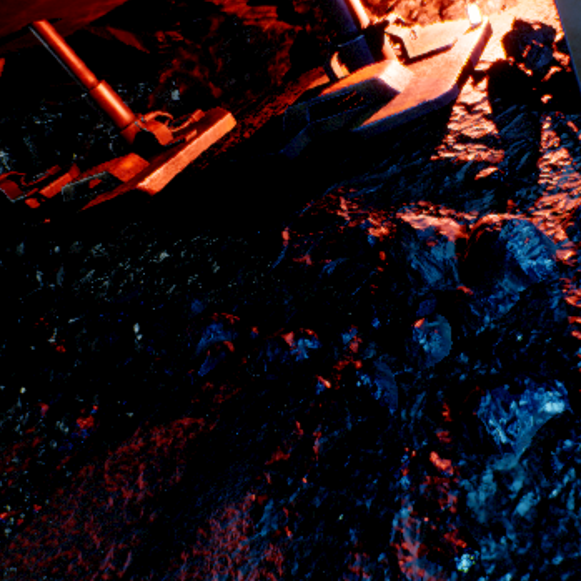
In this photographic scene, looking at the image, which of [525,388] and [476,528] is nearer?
[476,528]

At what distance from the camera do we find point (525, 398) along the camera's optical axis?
4.32 ft

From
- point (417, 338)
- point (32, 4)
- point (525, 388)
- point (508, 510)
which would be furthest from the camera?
point (32, 4)

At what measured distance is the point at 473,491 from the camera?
129 centimetres

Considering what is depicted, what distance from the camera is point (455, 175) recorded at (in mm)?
2306

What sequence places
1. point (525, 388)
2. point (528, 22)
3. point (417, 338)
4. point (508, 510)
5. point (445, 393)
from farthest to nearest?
point (528, 22) > point (417, 338) > point (445, 393) > point (525, 388) > point (508, 510)

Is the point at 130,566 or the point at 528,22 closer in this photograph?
the point at 130,566

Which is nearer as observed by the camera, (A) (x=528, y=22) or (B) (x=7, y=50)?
(A) (x=528, y=22)

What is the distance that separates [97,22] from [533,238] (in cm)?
678

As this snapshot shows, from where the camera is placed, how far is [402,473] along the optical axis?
141 cm

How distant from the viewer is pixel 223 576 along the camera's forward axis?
1486 mm

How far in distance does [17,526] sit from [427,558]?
1.52m

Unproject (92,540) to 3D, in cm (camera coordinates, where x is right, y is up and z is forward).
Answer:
(-58, -72, 184)

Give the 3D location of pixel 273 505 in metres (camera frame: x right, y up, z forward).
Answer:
(-0.03, -0.57, 1.58)

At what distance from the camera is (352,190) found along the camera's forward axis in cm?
262

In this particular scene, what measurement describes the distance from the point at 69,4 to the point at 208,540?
177 inches

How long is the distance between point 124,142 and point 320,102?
8.26 feet

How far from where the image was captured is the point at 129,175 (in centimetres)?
487

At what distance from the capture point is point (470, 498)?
1.29 m

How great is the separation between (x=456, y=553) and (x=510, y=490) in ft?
0.60

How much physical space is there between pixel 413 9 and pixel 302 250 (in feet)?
12.7

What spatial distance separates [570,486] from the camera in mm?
1178

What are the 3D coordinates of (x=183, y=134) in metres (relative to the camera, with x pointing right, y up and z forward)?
(-1.09, 1.67, 5.56)
